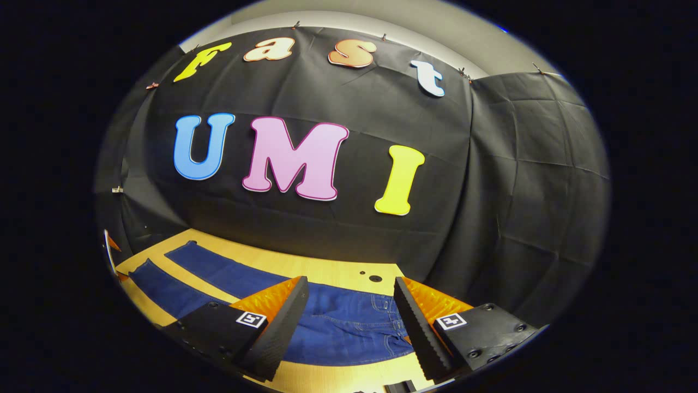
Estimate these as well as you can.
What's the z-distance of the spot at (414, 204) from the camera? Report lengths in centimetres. 69.7
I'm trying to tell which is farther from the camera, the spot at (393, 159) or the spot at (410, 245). spot at (410, 245)
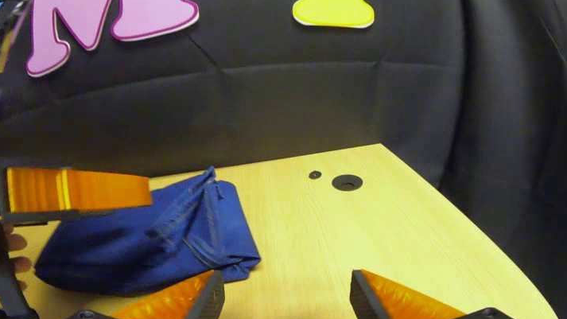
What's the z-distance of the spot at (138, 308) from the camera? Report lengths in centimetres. 8.4
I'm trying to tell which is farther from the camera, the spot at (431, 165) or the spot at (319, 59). spot at (431, 165)
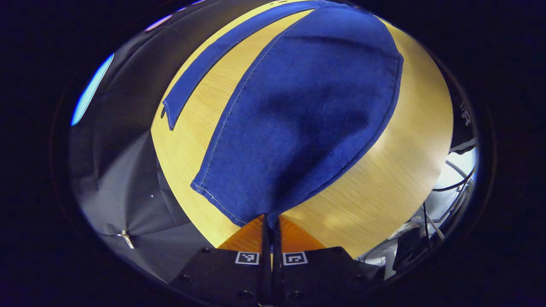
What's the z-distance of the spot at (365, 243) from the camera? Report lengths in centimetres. 9.6
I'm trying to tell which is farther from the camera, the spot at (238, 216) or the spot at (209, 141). spot at (209, 141)
